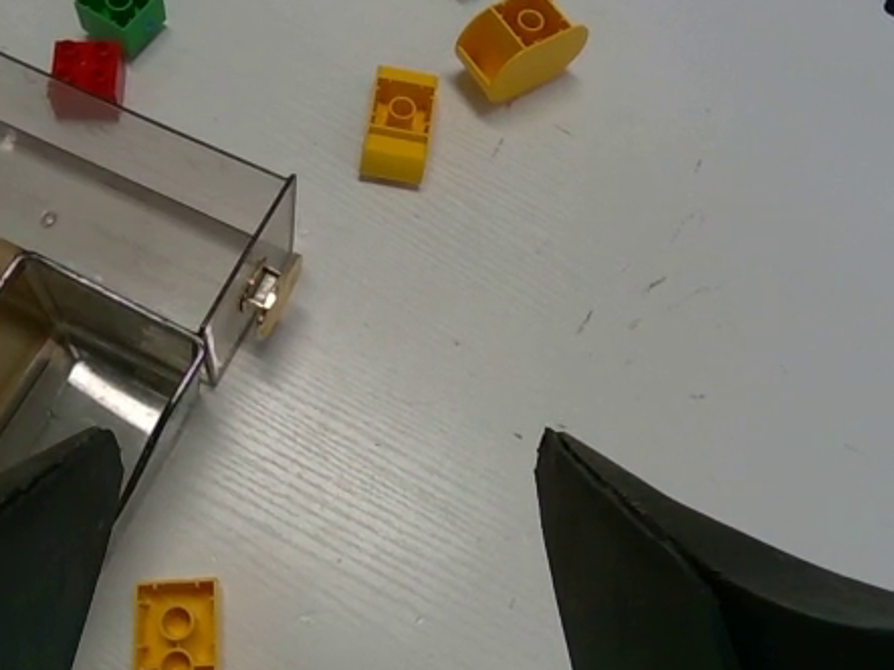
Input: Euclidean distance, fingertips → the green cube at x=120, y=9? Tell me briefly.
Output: The straight-line distance between the gripper tips and the green cube at x=120, y=9 is 33.7 cm.
